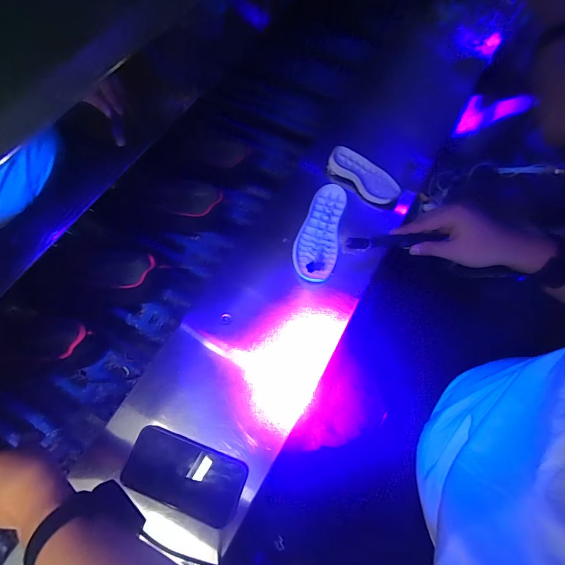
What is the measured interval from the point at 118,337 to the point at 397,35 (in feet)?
3.70

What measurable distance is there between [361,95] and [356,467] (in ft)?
3.57

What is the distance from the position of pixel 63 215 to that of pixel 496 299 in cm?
112.8

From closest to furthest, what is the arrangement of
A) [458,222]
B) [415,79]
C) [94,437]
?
1. [458,222]
2. [94,437]
3. [415,79]

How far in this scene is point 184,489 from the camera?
1.452ft

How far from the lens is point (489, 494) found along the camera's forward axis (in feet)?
0.97

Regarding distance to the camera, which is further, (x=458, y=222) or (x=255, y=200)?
(x=255, y=200)

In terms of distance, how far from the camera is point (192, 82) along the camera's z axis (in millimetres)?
832

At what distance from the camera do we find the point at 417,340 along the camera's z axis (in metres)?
1.06

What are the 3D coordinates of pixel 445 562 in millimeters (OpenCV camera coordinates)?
(119, 205, 239)

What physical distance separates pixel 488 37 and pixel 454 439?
98.0cm

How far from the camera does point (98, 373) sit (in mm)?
557

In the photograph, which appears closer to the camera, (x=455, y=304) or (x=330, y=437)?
(x=455, y=304)

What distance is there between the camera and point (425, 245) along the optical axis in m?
0.46

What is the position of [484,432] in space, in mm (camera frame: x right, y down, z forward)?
(225, 167, 364)

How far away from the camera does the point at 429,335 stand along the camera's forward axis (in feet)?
3.43

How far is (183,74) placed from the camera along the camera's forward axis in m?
0.80

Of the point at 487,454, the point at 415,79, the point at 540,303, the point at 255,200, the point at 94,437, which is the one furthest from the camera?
the point at 415,79

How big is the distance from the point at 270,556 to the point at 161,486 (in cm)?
24.8

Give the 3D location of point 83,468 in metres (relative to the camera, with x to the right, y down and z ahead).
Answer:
(-0.312, 0.290, 0.511)

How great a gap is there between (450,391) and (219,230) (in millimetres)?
494

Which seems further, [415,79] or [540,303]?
[415,79]

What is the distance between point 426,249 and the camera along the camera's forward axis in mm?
462
